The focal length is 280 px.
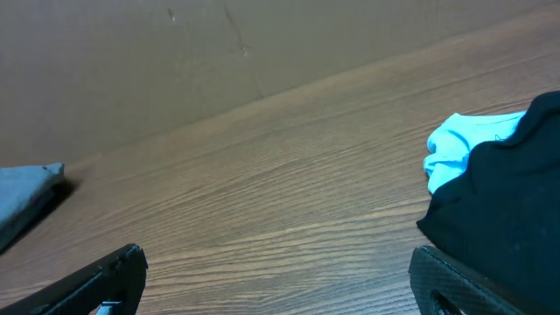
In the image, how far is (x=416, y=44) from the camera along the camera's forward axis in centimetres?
54.9

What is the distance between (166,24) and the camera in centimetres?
53.6

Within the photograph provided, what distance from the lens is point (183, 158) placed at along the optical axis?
1.763 feet

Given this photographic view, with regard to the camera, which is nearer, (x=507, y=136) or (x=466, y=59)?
(x=507, y=136)

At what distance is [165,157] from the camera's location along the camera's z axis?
22.40 inches

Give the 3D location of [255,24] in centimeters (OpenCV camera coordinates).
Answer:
(-4.1, -25.0, 53.5)

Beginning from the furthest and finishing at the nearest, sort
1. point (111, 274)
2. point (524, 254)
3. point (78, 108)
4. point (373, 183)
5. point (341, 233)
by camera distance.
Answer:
1. point (78, 108)
2. point (373, 183)
3. point (341, 233)
4. point (524, 254)
5. point (111, 274)

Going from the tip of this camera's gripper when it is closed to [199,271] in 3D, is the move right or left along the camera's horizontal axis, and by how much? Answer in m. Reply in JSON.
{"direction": "left", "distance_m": 0.087}

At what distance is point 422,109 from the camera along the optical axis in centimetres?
39.8

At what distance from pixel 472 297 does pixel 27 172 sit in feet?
2.327

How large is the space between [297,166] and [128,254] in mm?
321

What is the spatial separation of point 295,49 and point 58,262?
53.7 centimetres

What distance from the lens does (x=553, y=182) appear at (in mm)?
232

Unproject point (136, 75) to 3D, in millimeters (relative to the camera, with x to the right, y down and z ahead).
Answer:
(-297, -171, 597)

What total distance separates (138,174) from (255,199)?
30.0 cm

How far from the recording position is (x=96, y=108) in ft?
2.111

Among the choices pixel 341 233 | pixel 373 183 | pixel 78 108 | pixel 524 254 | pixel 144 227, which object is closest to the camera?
pixel 524 254

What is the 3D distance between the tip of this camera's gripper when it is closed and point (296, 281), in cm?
18.9

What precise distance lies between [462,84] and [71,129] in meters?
0.814

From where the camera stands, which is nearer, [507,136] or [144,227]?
[507,136]

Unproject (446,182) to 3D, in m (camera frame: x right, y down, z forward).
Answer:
(0.166, 0.026, 0.276)

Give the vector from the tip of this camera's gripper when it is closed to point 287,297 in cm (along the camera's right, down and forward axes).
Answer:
(0.9, 9.2, 16.1)

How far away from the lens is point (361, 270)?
0.250 meters

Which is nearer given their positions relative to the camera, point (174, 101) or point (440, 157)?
point (440, 157)

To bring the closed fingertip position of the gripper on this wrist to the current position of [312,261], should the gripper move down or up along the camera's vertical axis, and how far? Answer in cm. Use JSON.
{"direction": "down", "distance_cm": 6.7}

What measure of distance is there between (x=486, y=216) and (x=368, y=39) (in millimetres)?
421

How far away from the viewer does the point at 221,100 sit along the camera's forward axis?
629 mm
